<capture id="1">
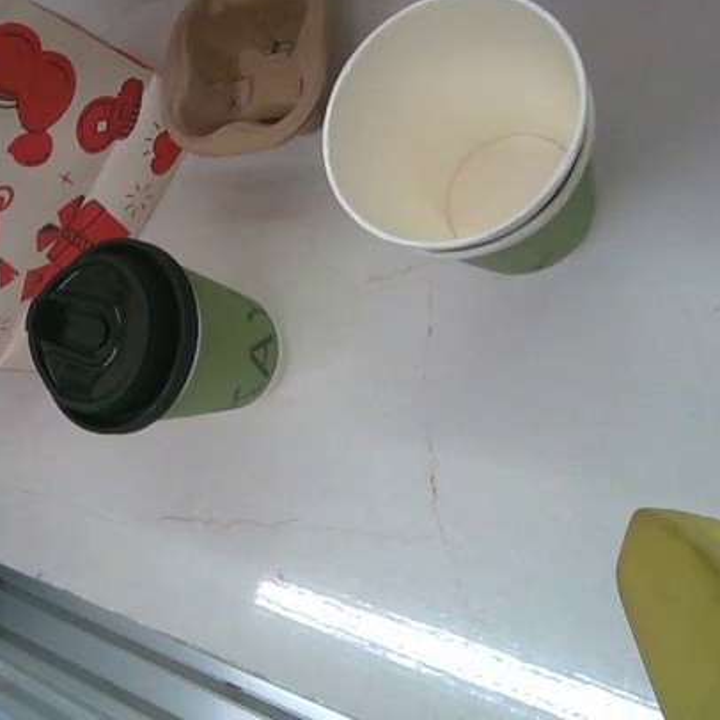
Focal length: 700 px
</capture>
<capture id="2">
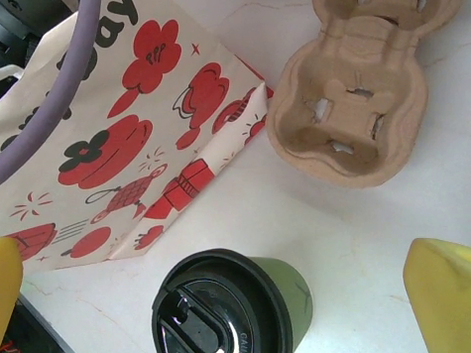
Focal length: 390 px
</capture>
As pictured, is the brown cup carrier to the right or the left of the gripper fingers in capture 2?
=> Right.
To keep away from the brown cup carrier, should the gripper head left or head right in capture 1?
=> Right.
